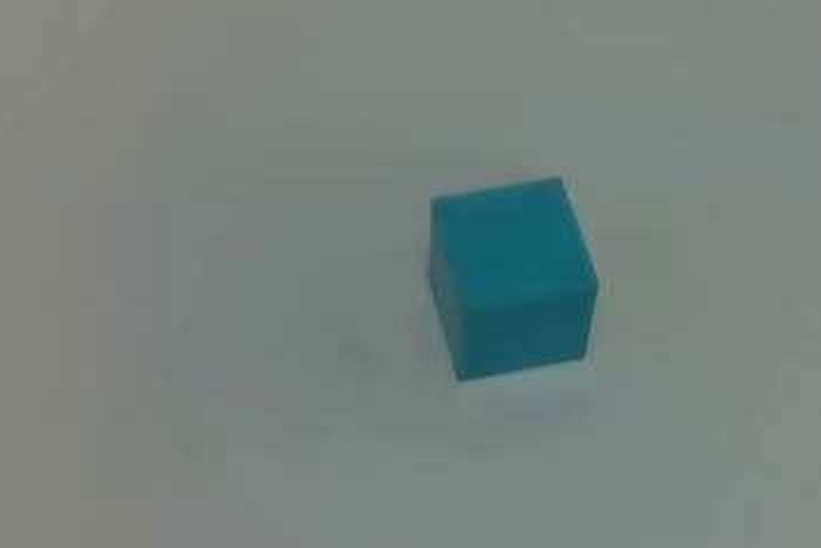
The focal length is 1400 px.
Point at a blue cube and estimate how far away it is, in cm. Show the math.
Location: (509, 276)
Edges: (497, 188), (529, 368)
Apparent span = sqrt((529 - 497)^2 + (368 - 188)^2) = 183 px
Real span ≈ 5.5 cm
Distance = focal length * real span / apparent span = 1400 * 5.5 / 183 = 42.1 cm
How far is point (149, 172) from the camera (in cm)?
46.3
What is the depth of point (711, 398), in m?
0.43
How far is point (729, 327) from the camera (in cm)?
44.7
